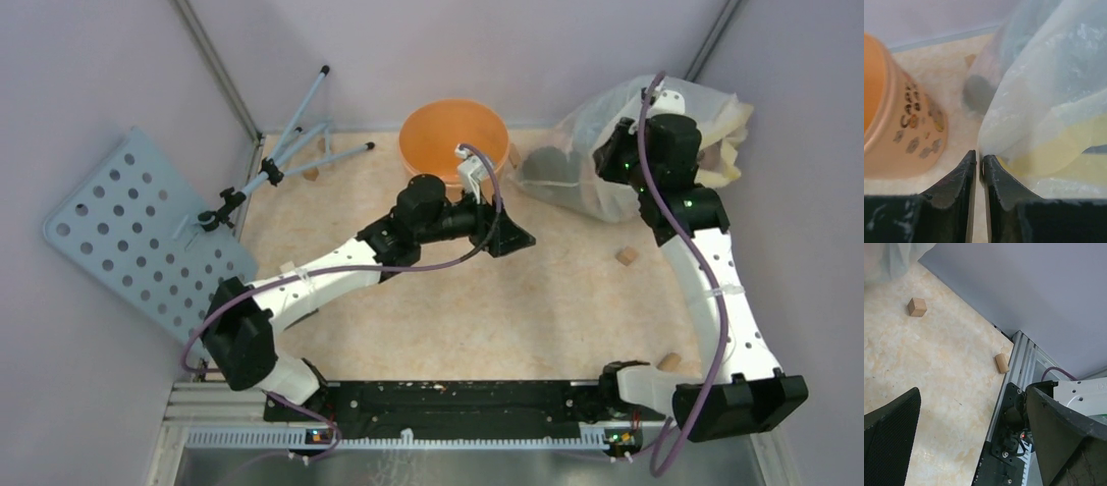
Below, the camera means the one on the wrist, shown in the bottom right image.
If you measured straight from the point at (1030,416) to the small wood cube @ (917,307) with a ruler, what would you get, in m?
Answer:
approx. 0.403 meters
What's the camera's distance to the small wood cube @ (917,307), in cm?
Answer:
approx. 46.8 centimeters
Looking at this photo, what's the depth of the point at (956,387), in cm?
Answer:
approx. 48.1 centimeters
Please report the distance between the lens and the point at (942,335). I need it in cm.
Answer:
approx. 51.7 centimeters
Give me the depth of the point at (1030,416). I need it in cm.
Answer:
approx. 14.2 centimeters
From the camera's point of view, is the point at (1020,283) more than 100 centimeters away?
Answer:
nope
